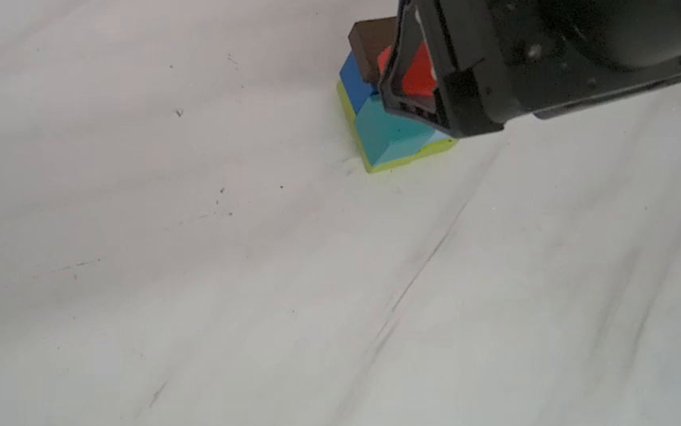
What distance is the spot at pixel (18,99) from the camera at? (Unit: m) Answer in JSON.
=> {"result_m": 0.284}
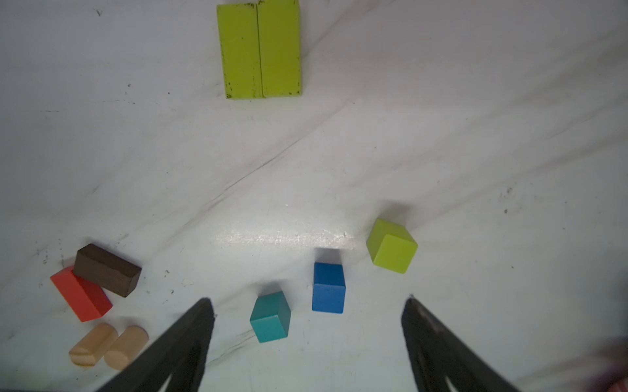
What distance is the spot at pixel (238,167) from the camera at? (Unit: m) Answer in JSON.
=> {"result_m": 0.205}
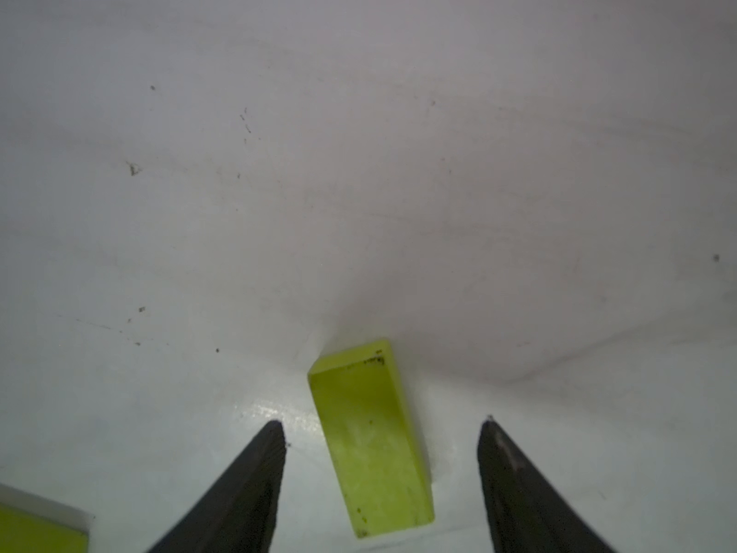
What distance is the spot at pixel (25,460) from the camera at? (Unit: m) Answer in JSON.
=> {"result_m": 0.146}
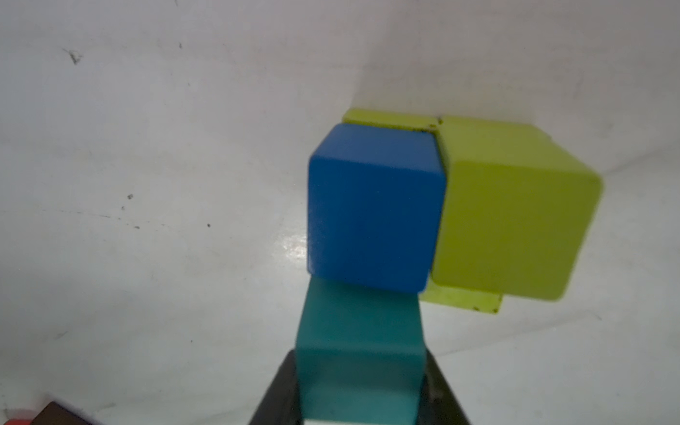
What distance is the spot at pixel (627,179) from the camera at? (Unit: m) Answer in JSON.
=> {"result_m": 0.100}
